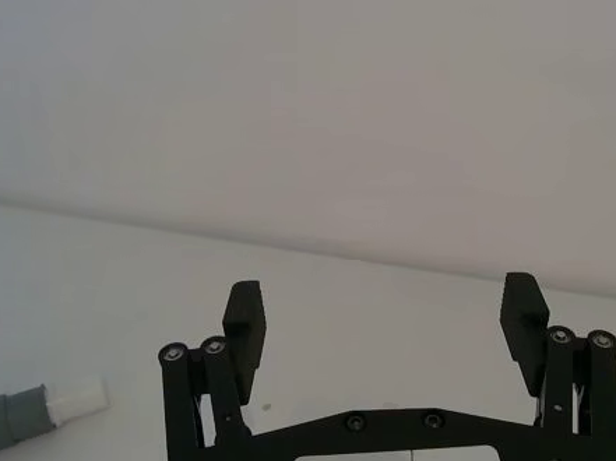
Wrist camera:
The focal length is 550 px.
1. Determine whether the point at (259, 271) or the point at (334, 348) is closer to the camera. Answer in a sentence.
Comparing the point at (259, 271) with the point at (334, 348), the nearer to the camera is the point at (334, 348).
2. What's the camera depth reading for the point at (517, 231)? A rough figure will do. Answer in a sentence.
The camera is separated from the point at (517, 231) by 16 inches.
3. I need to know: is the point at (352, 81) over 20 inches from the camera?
No.
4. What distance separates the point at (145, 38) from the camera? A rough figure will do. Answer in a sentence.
In this image, the depth of the point at (145, 38) is roughly 17 inches.
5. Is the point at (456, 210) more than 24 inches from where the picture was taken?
No.
